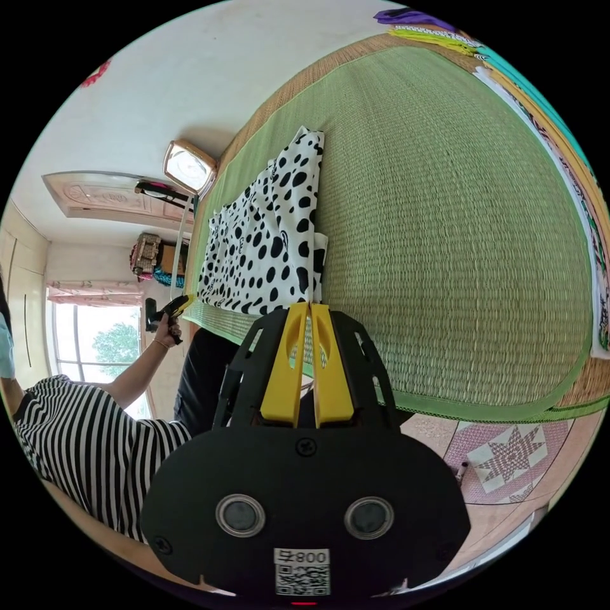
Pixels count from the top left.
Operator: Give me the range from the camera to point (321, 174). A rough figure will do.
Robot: 231mm
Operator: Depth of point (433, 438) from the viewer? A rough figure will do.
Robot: 557mm
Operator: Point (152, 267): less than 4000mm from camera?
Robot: yep
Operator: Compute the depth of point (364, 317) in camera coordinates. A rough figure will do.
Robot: 172mm
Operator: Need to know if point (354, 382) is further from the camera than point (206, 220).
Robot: nope
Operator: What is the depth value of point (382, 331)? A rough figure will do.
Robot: 158mm
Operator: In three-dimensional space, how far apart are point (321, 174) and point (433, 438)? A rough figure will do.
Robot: 1024mm
